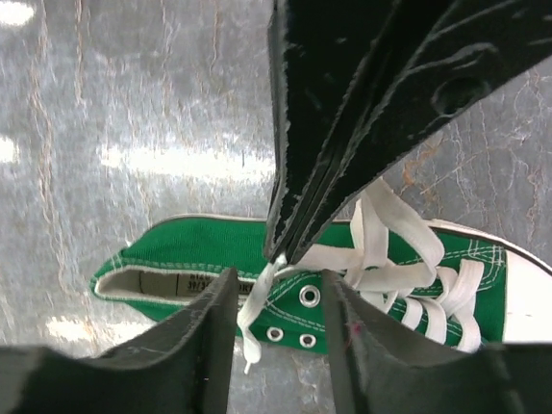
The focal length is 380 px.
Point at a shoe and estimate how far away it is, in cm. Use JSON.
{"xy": [458, 284], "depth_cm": 18.4}
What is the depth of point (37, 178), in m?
0.241
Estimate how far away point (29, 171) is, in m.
0.242
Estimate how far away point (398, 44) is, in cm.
6.3
